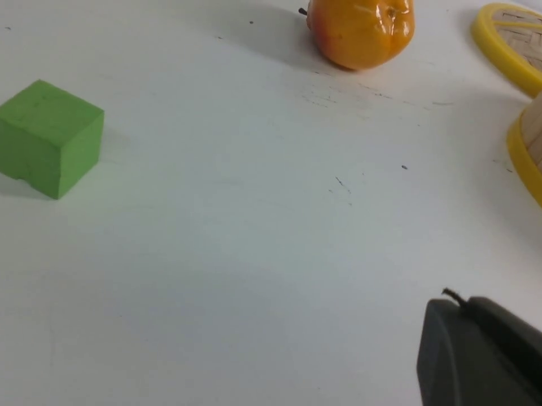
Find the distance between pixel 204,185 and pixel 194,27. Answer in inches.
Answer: I get 6.6 inches.
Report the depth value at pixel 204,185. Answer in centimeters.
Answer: Pixel 204,185 sits about 27.7 centimeters away.
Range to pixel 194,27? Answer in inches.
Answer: Estimated at 15.3 inches.
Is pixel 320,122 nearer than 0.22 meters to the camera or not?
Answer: No
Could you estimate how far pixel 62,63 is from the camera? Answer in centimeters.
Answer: Its depth is about 30.5 centimeters.
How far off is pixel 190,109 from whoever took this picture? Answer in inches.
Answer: About 12.5 inches from the camera.
